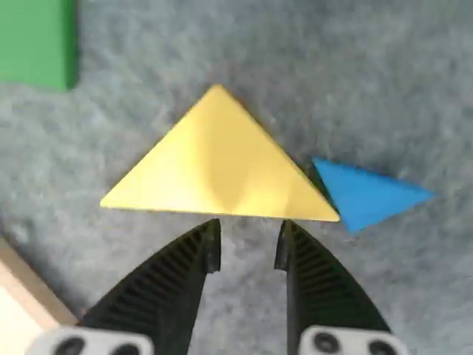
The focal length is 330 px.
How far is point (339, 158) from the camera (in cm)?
13.2
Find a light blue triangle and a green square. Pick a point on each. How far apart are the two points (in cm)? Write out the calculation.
Light blue triangle: at (366, 194), depth: about 12.9 cm
Green square: at (37, 40), depth: about 11.4 cm
Gap in the image plane: about 12.9 cm
Depth gap = 12.9 - 11.4 = 1.5 cm
Straight-line distance = sqrt(gap in the image plane^2 + depth gap^2) = sqrt(12.9^2 + 1.5^2) = 13.0 cm
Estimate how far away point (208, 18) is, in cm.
11.7
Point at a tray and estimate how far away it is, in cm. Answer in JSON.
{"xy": [26, 295], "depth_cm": 14.8}
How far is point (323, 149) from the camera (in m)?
0.131
